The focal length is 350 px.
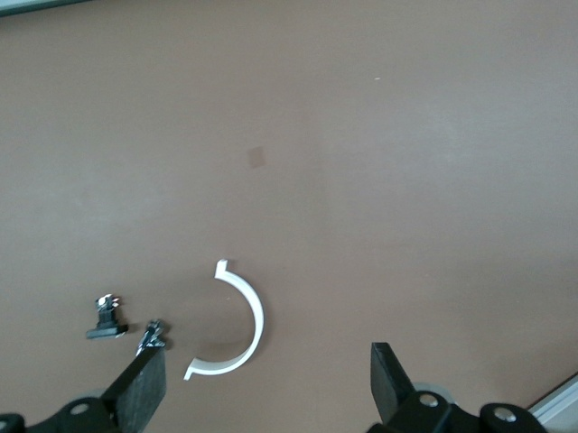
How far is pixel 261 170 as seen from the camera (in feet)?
1.745

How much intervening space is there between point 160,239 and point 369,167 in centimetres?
34.1

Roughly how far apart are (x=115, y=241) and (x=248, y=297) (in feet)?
0.759

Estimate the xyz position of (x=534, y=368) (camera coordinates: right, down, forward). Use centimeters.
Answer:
(36.3, 22.2, 52.0)

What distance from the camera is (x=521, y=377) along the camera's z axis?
1.712 ft

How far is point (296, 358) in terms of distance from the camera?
1.778 ft

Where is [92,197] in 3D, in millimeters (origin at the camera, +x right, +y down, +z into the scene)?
(-315, -37, 550)

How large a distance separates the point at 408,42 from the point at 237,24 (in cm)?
25.5

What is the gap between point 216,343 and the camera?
1.800 ft

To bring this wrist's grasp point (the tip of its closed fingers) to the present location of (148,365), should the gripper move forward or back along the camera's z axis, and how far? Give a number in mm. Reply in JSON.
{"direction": "back", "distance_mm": 30}

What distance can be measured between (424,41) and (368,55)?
8.3 centimetres

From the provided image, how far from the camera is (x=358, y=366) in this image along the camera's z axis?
537 mm

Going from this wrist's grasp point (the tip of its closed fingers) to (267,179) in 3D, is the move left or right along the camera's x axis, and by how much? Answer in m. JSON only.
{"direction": "left", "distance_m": 0.026}

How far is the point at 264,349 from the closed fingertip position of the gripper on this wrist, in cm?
40.6

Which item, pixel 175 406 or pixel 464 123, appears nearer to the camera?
pixel 464 123

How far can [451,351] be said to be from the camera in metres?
0.527

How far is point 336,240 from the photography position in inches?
20.87

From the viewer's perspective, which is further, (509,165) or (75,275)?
(75,275)

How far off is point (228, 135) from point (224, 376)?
1.235ft

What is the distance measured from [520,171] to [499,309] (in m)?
0.207

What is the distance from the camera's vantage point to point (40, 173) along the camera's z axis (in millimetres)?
553

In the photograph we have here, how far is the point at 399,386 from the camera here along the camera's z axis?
0.115 meters

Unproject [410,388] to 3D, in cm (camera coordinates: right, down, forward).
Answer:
(3.9, 5.6, 11.5)

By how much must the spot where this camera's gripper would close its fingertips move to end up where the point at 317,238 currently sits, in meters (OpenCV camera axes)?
(0.049, -0.035, 0.368)
